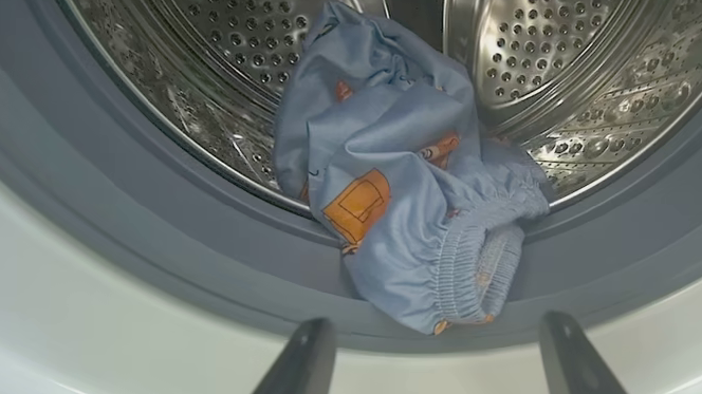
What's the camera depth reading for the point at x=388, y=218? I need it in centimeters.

20.6

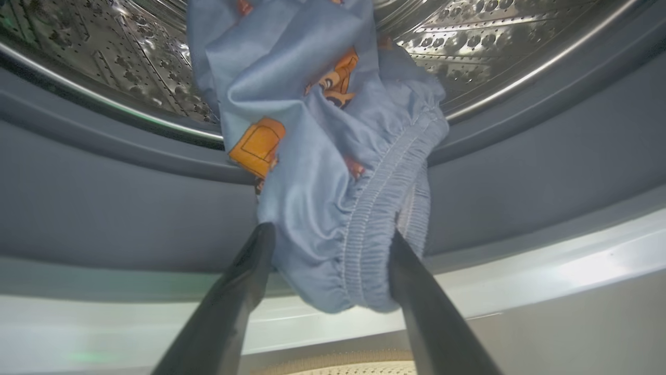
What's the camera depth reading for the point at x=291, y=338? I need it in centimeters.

17.3

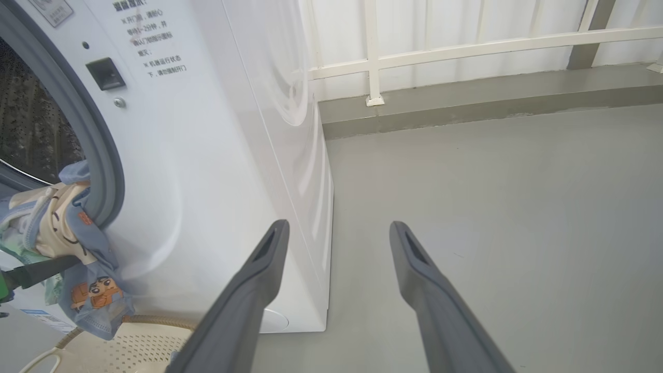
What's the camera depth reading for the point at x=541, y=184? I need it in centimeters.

63.5

